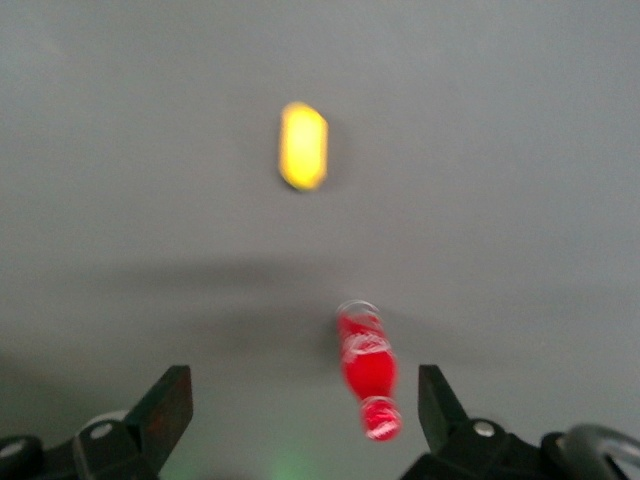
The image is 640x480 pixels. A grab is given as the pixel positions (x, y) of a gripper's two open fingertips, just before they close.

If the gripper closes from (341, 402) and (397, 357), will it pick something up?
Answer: No

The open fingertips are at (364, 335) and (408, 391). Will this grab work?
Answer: No

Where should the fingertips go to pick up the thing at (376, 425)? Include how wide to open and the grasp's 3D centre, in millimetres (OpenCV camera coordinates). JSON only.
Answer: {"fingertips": [[341, 411], [406, 384]], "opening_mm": 59, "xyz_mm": [41, 131, 318]}

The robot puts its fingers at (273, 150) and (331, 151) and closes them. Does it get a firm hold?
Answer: Yes

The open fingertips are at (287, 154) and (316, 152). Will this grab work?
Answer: No

